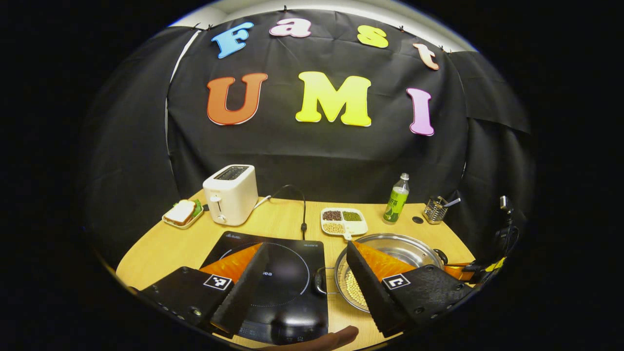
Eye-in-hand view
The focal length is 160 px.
Query: Calculate the distance from the black induction cooktop near (280, 273) to the white toaster near (230, 193).
Result: 10.3 in
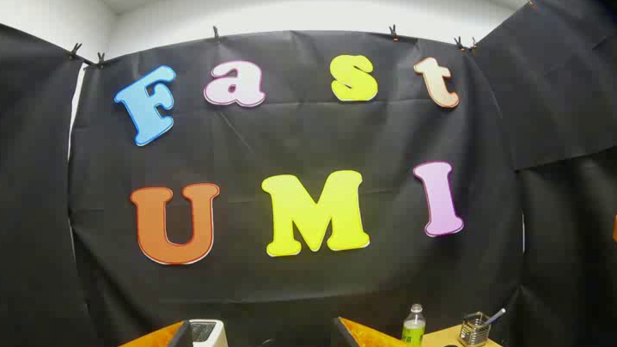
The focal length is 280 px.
Query: Calculate the distance from point (157, 196) to point (54, 191).
Result: 15.4 in
